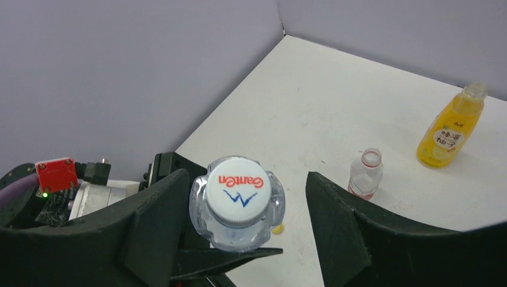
Q1. The white cap seen at <238, 185> is the destination. Which way should the small bottle seen at <366, 167> be pushed: left or right?
A1. left

Q2. So to get the white cap seen at <238, 185> to the small bottle seen at <366, 167>, are we moving it closer to the camera or farther from the camera?
A2. farther

